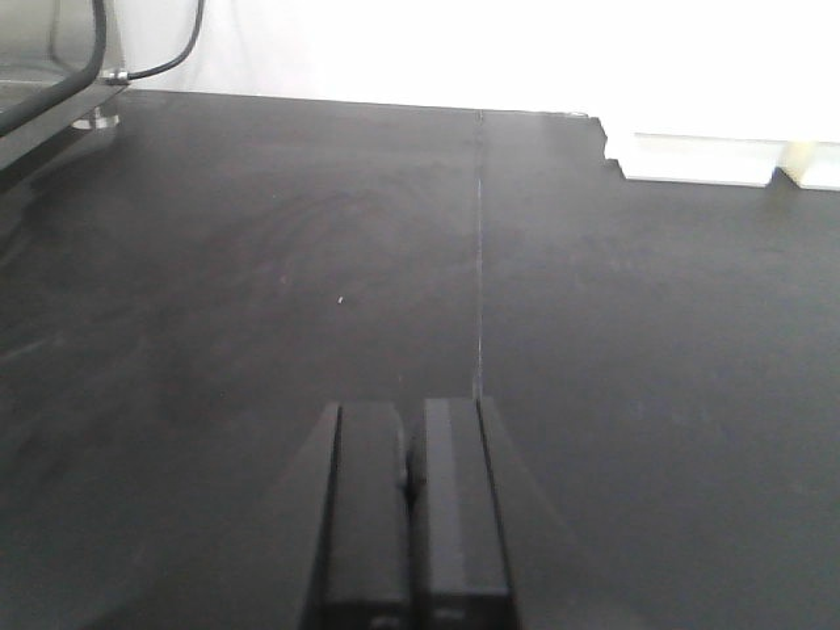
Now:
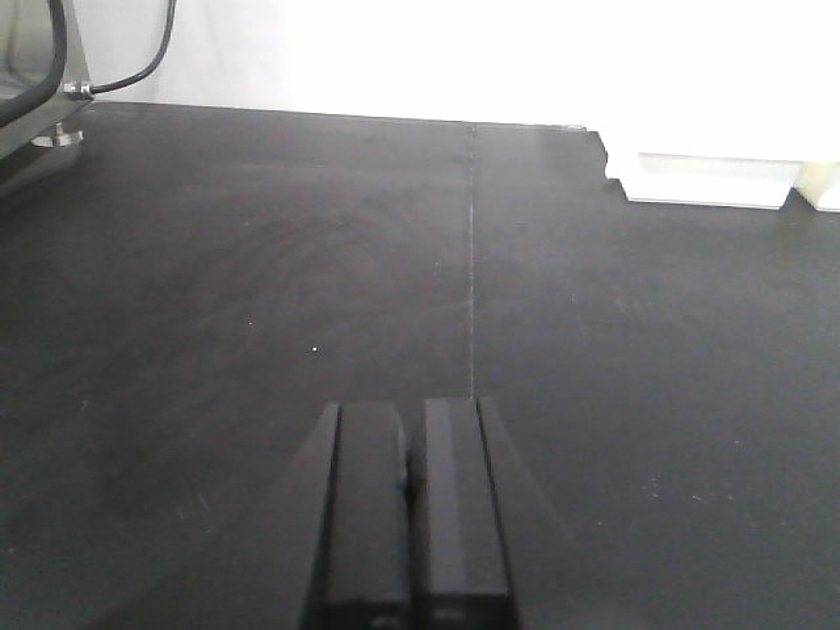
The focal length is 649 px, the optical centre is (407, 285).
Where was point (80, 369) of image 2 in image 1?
[135, 314]
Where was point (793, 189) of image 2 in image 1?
[778, 168]
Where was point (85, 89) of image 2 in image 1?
[123, 76]
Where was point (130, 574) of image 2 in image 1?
[192, 468]
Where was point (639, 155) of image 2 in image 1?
[635, 135]
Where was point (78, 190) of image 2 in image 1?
[119, 167]
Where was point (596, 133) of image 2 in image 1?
[597, 118]
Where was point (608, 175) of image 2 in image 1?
[607, 156]
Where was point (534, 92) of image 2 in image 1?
[540, 81]
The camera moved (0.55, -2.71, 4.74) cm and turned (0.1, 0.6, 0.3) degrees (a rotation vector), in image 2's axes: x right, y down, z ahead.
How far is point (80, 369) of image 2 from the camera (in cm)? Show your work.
Same point in image 1: (135, 314)
Lens distortion: small
Corrected for the turn = (135, 314) rotated by (-0.1, -0.6, -0.3) degrees = (127, 317)
Disparity in y = 317 - 369 = -52 px
Pixels from centre = 317 - 285 = 32 px
Depth = (focal length * move down - pixels from centre * move ahead) / disparity = (649 * (-2.71) - 32 * 4.74) / (-52) = (-1758.79 - 151.68) / (-52) = -1910.47 / (-52) = 36.7 cm
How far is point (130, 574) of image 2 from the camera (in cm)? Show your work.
Same point in image 1: (192, 468)
Lens distortion: small
Corrected for the turn = (192, 468) rotated by (-0.1, -0.6, -0.3) degrees = (185, 471)
Disparity in y = 471 - 574 = -103 px
Pixels from centre = 471 - 285 = 186 px
Depth = (focal length * move down - pixels from centre * move ahead) / disparity = (649 * (-2.71) - 186 * 4.74) / (-103) = (-1758.79 - 881.64) / (-103) = -2640.43 / (-103) = 25.6 cm
